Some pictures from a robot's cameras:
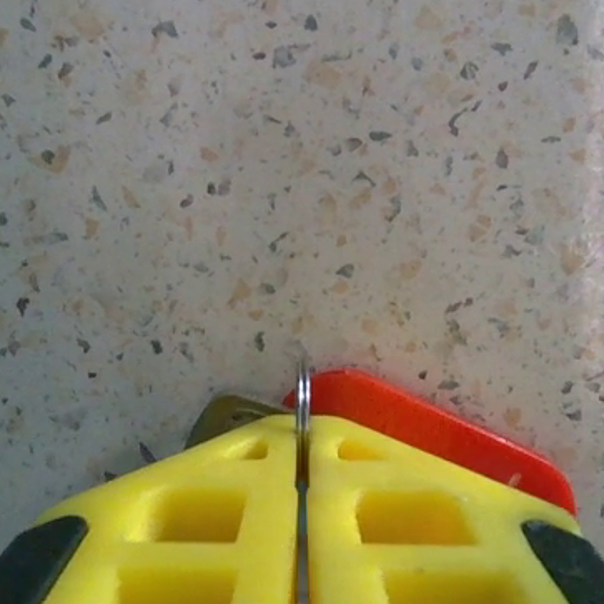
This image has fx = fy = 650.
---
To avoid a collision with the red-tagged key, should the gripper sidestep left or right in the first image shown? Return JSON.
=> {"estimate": "left"}
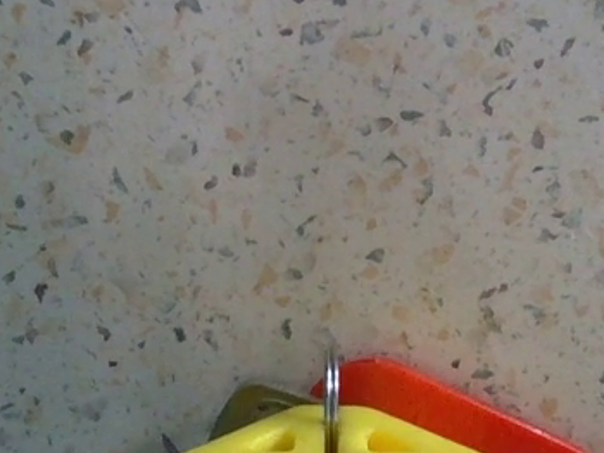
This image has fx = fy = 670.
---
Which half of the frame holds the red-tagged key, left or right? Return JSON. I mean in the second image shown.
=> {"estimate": "right"}
